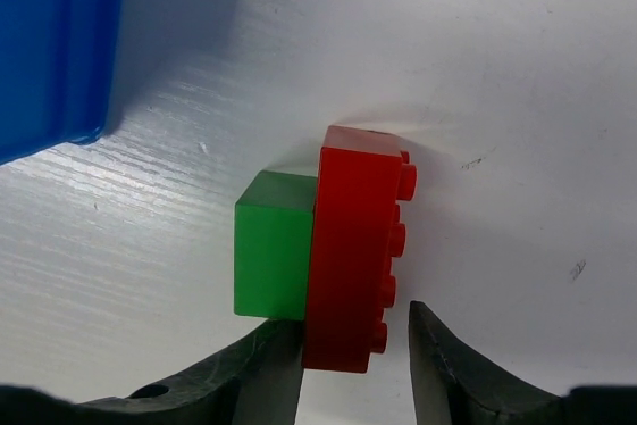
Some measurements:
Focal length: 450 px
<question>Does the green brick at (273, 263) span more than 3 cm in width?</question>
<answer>no</answer>
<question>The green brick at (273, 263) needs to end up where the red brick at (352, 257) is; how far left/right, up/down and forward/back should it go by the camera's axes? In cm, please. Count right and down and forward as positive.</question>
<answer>+2.0, -0.1, -0.1</answer>
